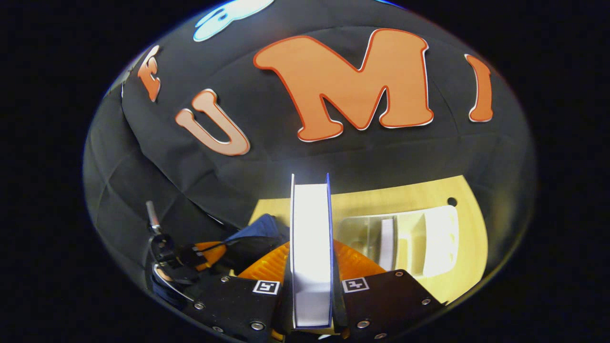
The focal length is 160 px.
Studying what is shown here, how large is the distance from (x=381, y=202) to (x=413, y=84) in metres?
0.526

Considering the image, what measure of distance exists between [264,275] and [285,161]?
0.480 metres

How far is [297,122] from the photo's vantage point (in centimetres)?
38.9

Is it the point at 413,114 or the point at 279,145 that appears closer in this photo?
the point at 413,114

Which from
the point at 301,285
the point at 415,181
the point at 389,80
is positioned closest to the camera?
the point at 301,285

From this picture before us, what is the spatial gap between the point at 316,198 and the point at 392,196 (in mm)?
583

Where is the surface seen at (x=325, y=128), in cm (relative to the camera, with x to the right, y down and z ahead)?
(5.2, -13.8, 38.3)

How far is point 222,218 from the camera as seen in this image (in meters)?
0.781

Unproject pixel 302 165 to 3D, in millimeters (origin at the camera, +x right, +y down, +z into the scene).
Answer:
(-13, -37, 545)

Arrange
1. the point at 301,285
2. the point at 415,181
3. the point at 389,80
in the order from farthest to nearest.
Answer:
the point at 415,181
the point at 389,80
the point at 301,285

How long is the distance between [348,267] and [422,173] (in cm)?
62.1

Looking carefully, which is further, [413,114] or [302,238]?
[413,114]

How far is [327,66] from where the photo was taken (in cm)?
22.3

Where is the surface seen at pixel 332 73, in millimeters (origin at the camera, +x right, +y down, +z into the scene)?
(53, -228, 236)

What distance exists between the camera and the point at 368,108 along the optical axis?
29.7 cm

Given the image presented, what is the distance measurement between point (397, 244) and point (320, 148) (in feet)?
1.204

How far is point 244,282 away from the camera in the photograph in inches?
2.54

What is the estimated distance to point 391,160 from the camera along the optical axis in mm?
469

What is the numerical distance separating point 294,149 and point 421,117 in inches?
15.39

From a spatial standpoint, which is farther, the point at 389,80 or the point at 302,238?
the point at 389,80

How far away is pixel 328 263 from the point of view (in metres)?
0.101

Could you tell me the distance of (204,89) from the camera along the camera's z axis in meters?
0.296

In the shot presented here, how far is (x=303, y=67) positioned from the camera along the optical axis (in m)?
0.231
